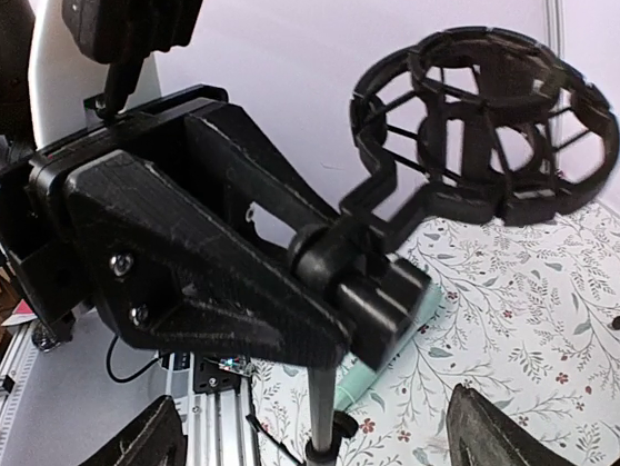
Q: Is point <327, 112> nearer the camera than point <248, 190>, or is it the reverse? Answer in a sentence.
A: That's point <248, 190>.
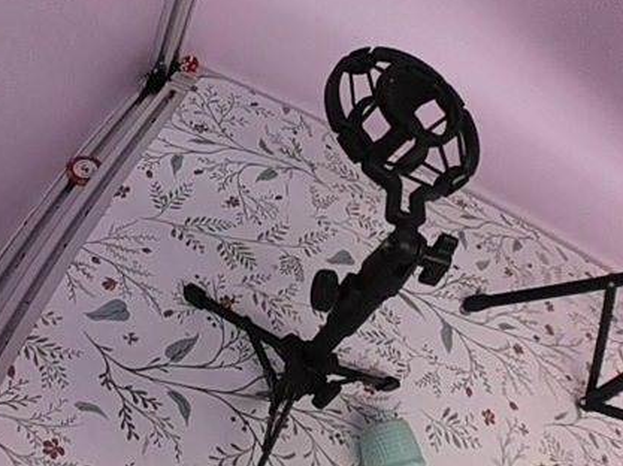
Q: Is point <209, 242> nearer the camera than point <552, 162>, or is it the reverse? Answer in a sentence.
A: That's point <209, 242>.
